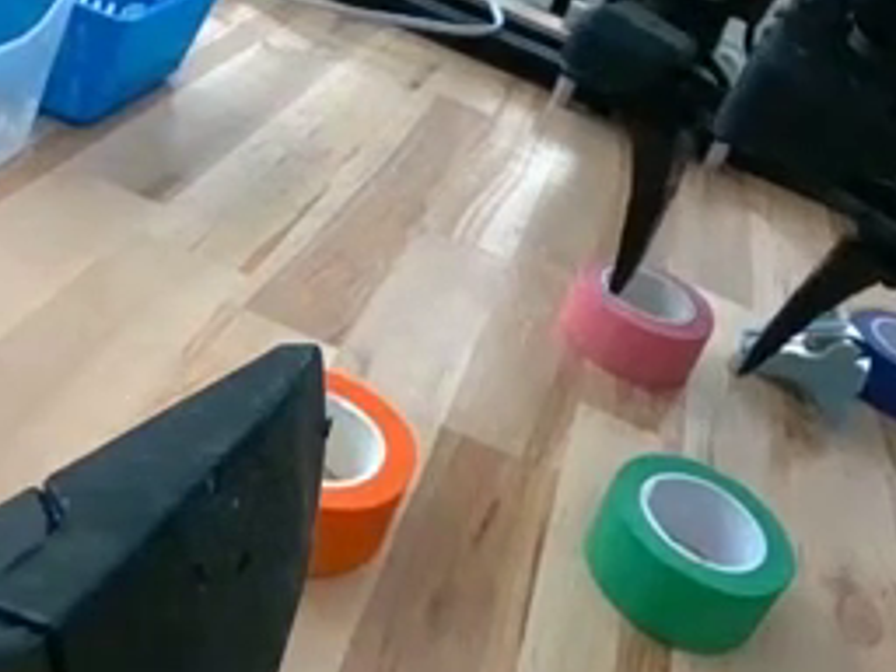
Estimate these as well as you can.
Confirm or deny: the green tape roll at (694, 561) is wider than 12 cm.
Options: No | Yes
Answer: No
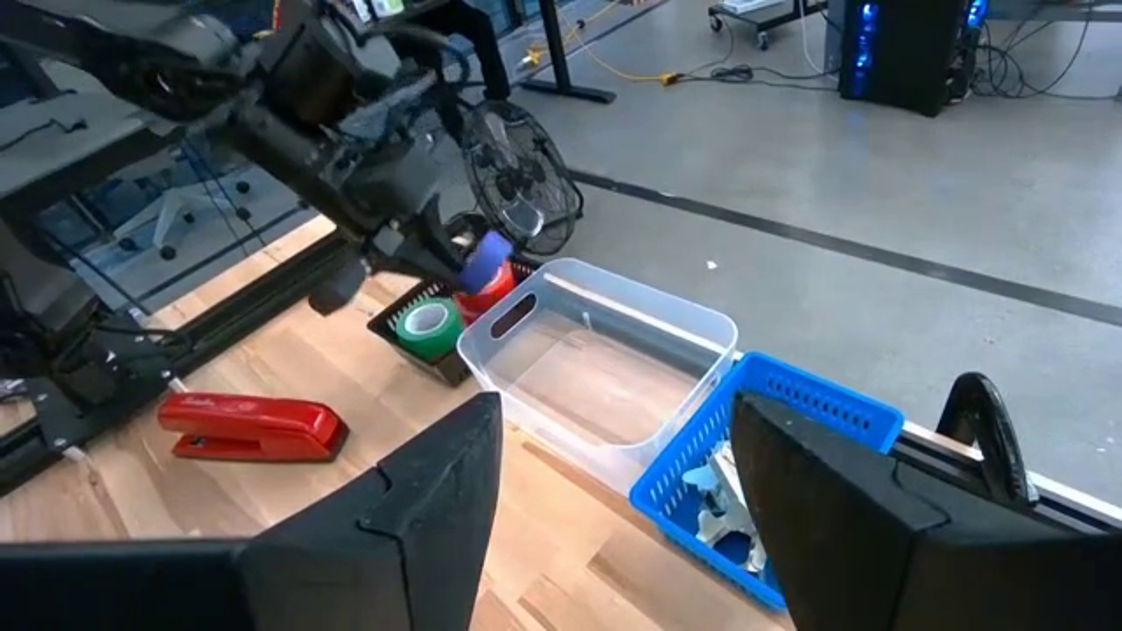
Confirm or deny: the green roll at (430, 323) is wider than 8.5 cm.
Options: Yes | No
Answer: No
